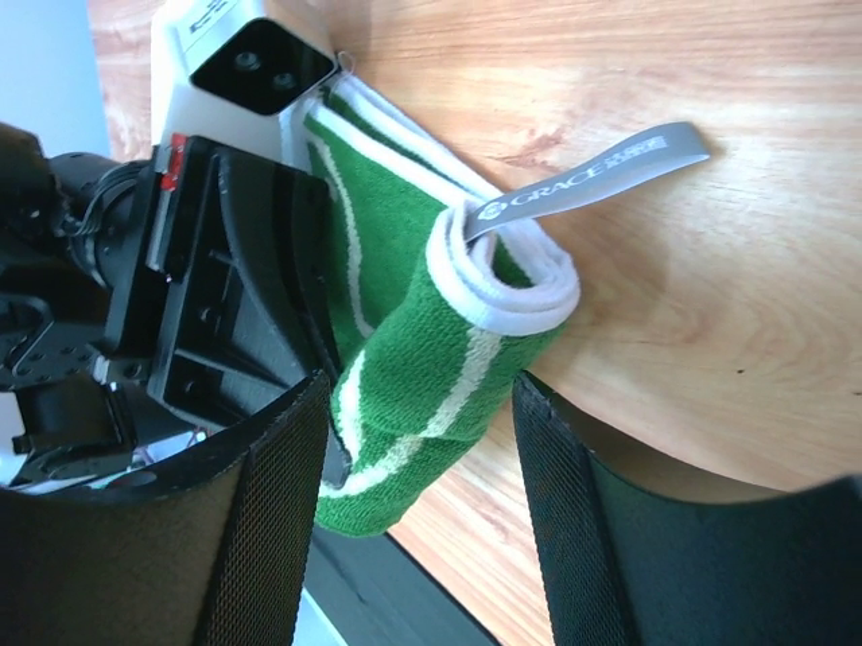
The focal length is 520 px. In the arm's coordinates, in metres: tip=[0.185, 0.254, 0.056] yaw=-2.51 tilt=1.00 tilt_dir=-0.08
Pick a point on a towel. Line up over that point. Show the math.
Towel: pixel (441, 316)
Where the gripper would land: (421, 391)
Error right in the picture ≈ 0.011 m
Error up in the picture ≈ 0.025 m
Picture right, in the arm's axes = (cos(yaw), sin(yaw)) = (cos(-2.51), sin(-2.51)) = (-0.807, -0.590)
Picture up, in the arm's axes = (-sin(yaw), cos(yaw)) = (0.590, -0.807)
Move = error right × picture right + error up × picture up = 0.011 × (-0.807, -0.590) + 0.025 × (0.590, -0.807) = (0.006, -0.027) m
New position = tip + move = (0.185, 0.254) + (0.006, -0.027) = (0.191, 0.227) m
Length of the move = √(0.006² + (-0.027)²) = 0.028 m
Lined up before moving (within 0.02 m)? 0.028 ≥ 0.02, so no
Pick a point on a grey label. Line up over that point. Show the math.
Grey label: pixel (666, 148)
Where the gripper would land: (421, 391)
Error right in the picture ≈ 0.045 m
Error up in the picture ≈ 0.066 m
Picture right, in the arm's axes = (cos(yaw), sin(yaw)) = (cos(-2.51), sin(-2.51)) = (-0.807, -0.590)
Picture up, in the arm's axes = (-sin(yaw), cos(yaw)) = (0.590, -0.807)
Move = error right × picture right + error up × picture up = 0.045 × (-0.807, -0.590) + 0.066 × (0.590, -0.807) = (0.003, -0.080) m
New position = tip + move = (0.185, 0.254) + (0.003, -0.080) = (0.188, 0.174) m
Length of the move = √(0.003² + (-0.080)²) = 0.080 m
Lined up before moving (within 0.02 m)? 0.080 ≥ 0.02, so no
